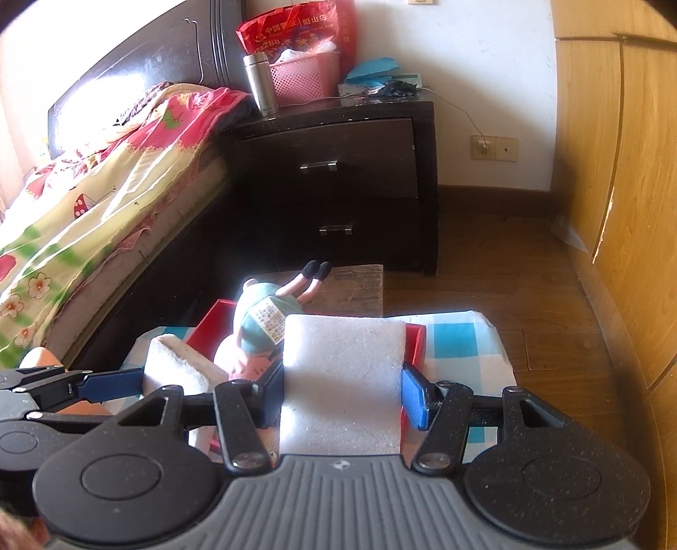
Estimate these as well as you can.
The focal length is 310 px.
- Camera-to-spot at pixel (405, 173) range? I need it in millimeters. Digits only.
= 678
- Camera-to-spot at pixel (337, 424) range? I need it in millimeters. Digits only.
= 123
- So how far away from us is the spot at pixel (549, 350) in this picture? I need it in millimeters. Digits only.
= 621
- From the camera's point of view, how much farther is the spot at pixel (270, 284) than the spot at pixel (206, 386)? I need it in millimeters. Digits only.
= 175
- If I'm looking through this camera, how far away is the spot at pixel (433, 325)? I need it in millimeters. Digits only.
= 408
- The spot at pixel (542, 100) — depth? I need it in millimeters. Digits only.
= 742
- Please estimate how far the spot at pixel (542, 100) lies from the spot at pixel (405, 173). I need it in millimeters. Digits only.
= 641
